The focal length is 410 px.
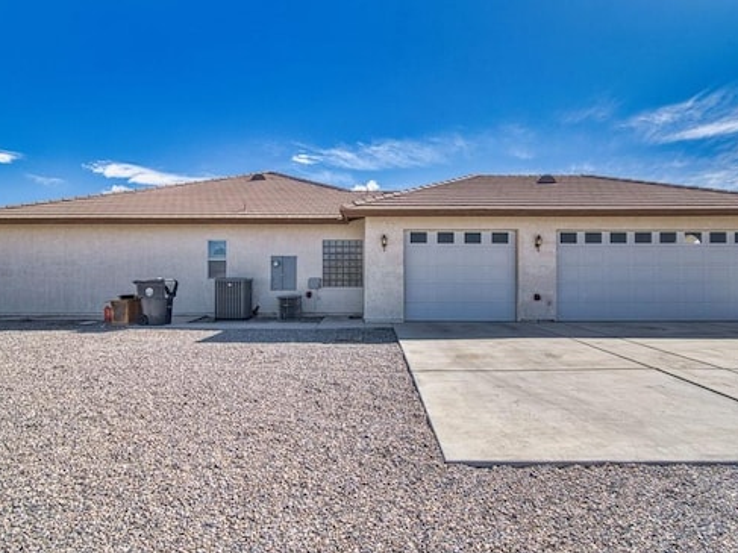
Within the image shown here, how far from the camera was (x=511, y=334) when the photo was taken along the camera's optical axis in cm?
904

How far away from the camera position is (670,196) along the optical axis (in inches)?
435

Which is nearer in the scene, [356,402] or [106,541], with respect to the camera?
[106,541]

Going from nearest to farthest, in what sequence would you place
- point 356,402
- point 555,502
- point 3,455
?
point 555,502 < point 3,455 < point 356,402

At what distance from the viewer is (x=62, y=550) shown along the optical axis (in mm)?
2283

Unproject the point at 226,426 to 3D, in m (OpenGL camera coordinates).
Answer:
(-1.33, -1.41, -4.01)

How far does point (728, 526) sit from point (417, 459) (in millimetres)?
1951

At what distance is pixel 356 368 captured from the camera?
6145mm

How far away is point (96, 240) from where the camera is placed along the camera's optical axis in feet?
41.1

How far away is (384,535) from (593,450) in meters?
2.02

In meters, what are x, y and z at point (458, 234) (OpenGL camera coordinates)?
(2.43, 1.15, -10.98)

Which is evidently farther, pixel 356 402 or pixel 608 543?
pixel 356 402

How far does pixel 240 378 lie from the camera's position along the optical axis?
5769 millimetres

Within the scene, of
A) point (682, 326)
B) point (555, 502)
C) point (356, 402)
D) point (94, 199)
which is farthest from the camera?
point (94, 199)

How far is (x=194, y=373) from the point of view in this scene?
6.05 m

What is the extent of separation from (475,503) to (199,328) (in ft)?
30.1

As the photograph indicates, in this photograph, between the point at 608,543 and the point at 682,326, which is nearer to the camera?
the point at 608,543

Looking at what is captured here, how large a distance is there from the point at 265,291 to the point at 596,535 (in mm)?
11116

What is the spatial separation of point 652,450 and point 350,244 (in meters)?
9.81

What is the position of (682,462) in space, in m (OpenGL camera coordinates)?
(2.43, -1.44, -3.06)

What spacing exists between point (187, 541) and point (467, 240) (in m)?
9.71

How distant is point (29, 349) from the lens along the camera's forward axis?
7937 millimetres

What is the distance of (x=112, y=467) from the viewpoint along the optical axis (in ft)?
10.6
